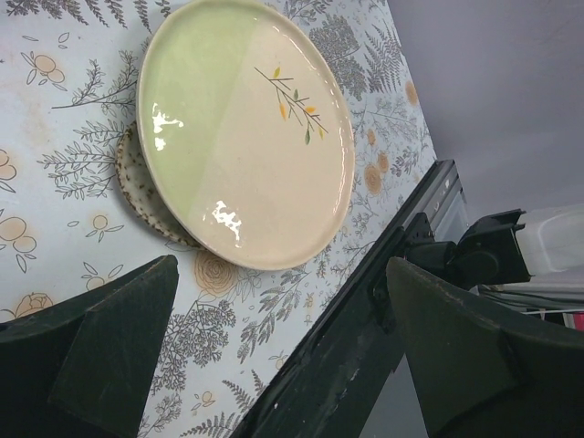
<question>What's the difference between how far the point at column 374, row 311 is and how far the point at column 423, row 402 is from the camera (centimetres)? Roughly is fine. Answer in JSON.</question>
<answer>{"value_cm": 31}</answer>
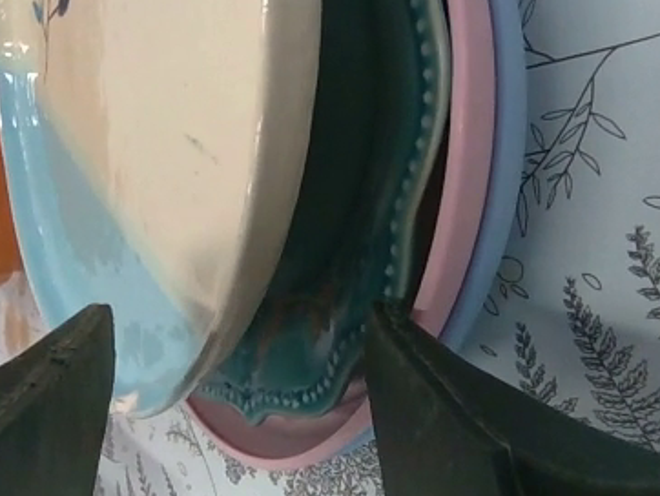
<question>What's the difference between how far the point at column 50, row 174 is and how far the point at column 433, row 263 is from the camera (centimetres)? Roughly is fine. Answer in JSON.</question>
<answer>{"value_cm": 10}</answer>
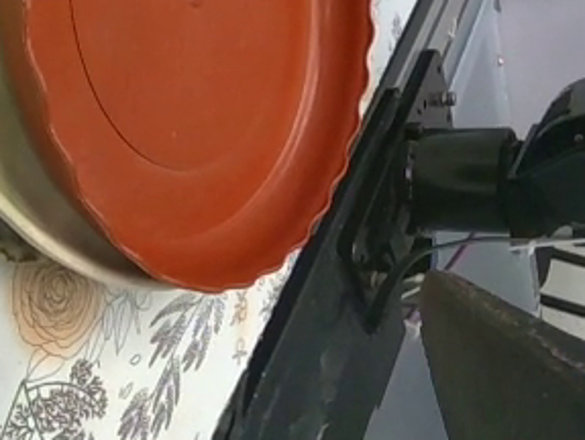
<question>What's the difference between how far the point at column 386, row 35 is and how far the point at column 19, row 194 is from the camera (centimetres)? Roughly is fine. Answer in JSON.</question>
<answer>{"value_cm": 30}</answer>
